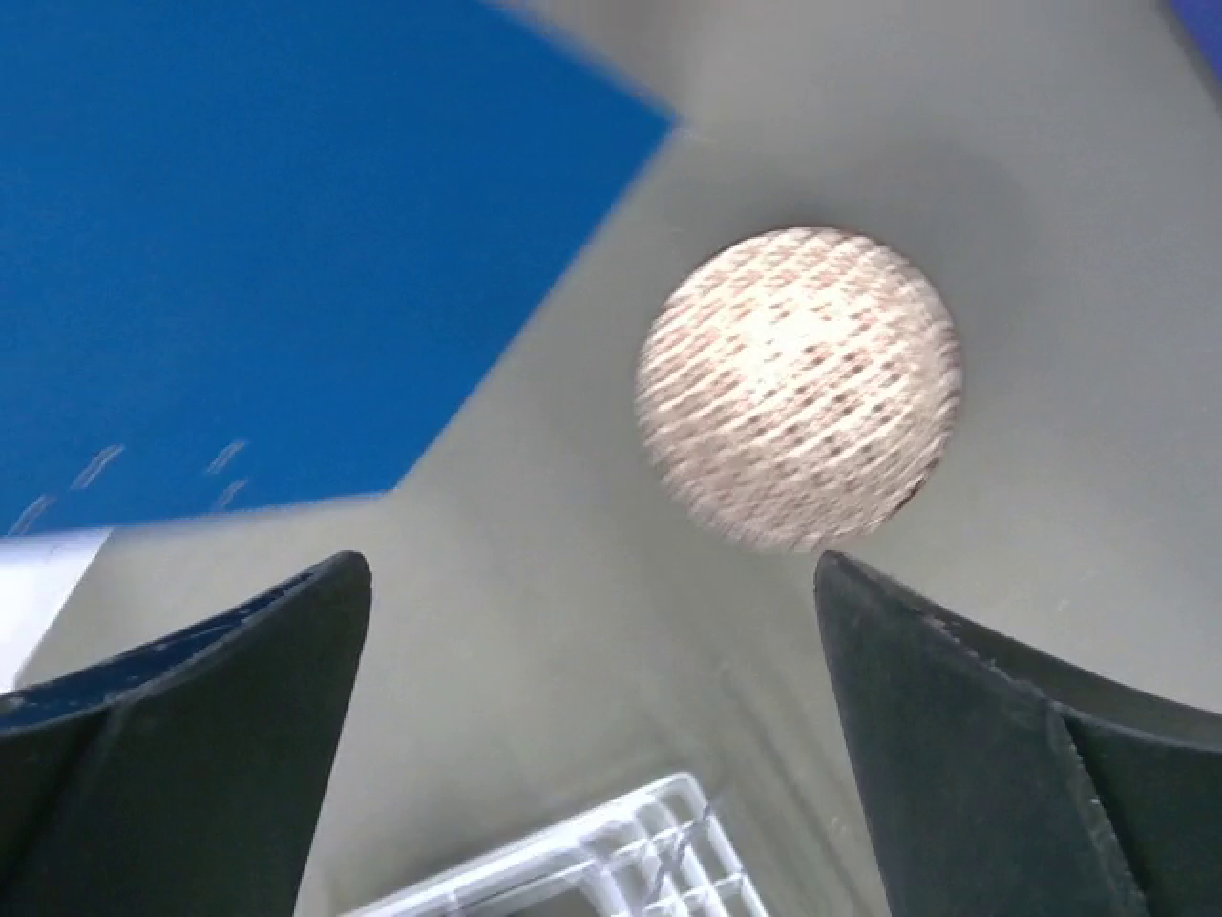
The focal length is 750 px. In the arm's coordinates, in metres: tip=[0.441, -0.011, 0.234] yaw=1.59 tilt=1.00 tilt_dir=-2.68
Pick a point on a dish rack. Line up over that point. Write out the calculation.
Dish rack: at (646, 854)
Where the gripper would land: (815, 521)
Gap right in the image ≈ -0.112 m
Gap up in the image ≈ -0.188 m
Image right, in the arm's axes = (cos(yaw), sin(yaw)) = (cos(1.59), sin(1.59)) = (-0.019, 1.000)
Image up, in the arm's axes = (-sin(yaw), cos(yaw)) = (-1.000, -0.019)
Move = gap right * image right + gap up * image up = -0.112 * (-0.019, 1.000) + (-0.188) * (-1.000, -0.019) = (0.190, -0.108) m
New position = tip + move = (0.441, -0.011) + (0.190, -0.108) = (0.631, -0.119) m
Distance to move = sqrt(0.190^2 + (-0.108)^2) = 0.219 m
Lined up before the move (within 0.02 m)? 0.219 >= 0.02, so no
